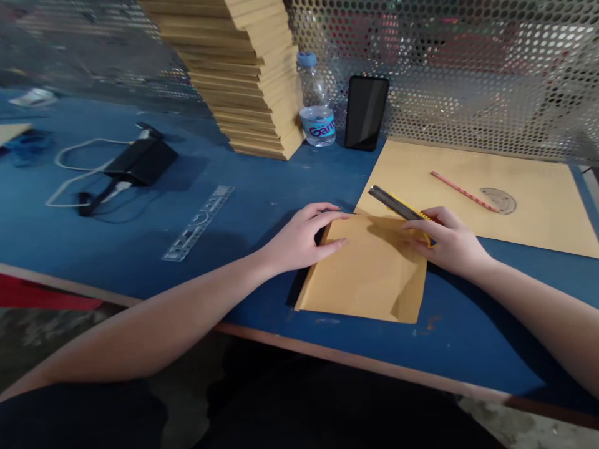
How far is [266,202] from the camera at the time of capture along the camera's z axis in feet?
1.402

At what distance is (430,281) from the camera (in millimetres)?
260

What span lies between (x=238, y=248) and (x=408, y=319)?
0.303m

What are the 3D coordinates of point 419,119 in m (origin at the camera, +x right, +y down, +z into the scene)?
(0.279, -0.334, 0.425)

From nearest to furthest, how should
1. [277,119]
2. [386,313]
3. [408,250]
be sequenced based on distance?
[386,313] → [408,250] → [277,119]

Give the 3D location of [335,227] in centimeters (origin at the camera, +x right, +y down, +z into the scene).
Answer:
(6.4, 0.6, 35.3)

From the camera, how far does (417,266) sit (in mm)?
273

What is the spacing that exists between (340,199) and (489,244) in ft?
0.939

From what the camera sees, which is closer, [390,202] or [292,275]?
[390,202]

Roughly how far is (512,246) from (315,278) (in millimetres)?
331

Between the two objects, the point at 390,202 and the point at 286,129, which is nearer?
the point at 390,202

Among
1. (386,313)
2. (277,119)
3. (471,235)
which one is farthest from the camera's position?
(277,119)

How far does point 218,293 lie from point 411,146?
1.784 ft

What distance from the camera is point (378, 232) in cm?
32.7

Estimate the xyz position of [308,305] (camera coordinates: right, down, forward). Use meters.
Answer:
(0.013, 0.153, 0.287)

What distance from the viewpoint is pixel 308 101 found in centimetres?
45.7

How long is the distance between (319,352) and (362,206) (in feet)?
0.993

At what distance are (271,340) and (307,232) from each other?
197 mm

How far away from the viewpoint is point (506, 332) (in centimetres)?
19.6

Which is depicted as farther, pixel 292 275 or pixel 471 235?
pixel 292 275

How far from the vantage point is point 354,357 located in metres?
0.240

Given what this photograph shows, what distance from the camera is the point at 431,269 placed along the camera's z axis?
26.9 centimetres

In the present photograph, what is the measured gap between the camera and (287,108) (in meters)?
0.428
